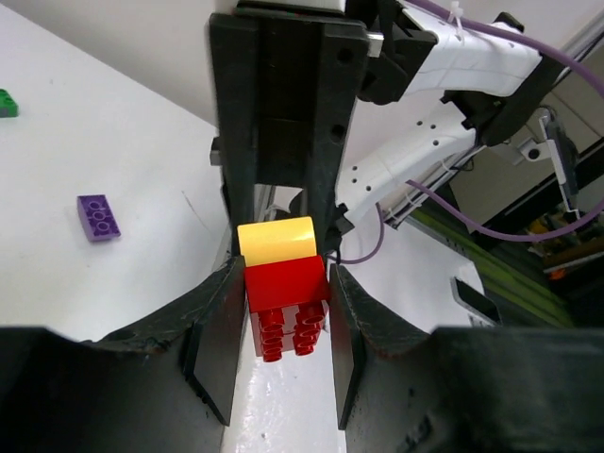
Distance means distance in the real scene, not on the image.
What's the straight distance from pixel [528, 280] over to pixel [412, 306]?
Straight line: 324 centimetres.
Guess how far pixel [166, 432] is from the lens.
It's 7 centimetres away.
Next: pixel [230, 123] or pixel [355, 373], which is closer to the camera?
Pixel [355, 373] is the nearer one.
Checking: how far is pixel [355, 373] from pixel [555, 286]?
My estimate is 430 centimetres.
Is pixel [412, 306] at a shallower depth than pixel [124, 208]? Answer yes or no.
No
